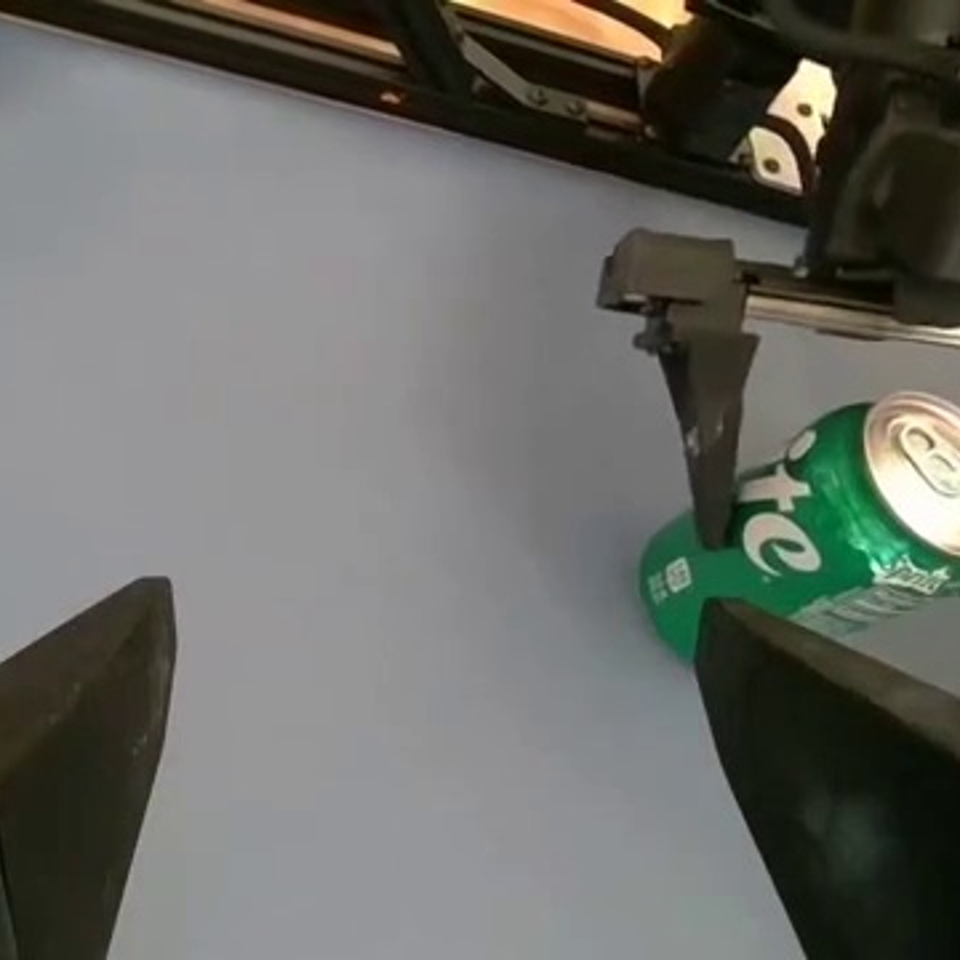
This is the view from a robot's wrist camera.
> How far must the arm move sideways so the gripper is aligned with the green can at [876, 518]? I need it in millimeters.
141 millimeters to the right
